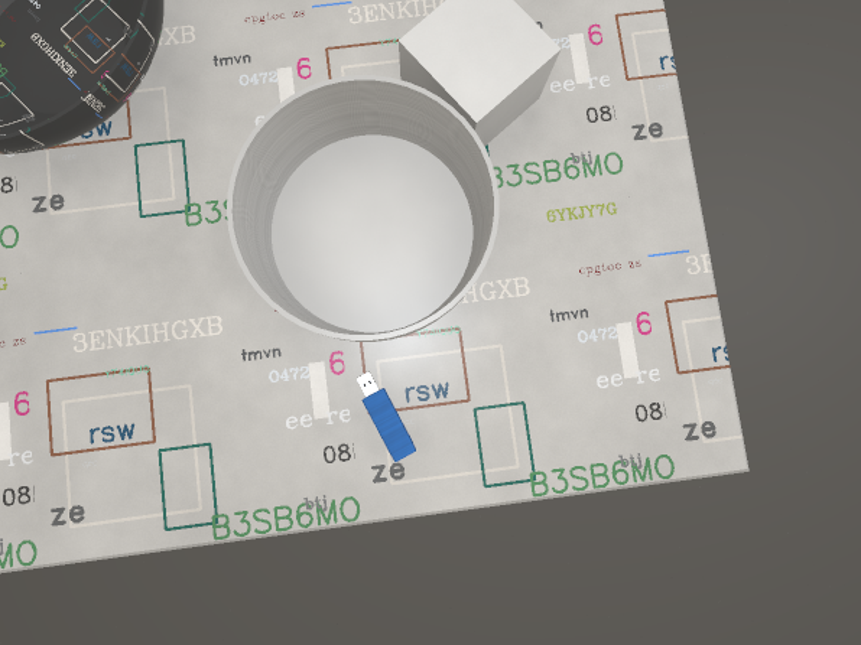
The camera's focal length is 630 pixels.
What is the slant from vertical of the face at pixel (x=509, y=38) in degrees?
90

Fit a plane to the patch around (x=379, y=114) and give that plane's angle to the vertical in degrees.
6

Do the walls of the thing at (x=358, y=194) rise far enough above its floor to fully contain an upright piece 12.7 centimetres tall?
No.

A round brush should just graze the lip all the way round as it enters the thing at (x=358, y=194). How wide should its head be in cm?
12.9

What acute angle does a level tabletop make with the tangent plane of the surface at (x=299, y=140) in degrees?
83

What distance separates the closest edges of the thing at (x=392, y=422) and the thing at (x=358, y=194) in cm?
1.8

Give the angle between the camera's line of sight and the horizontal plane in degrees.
85

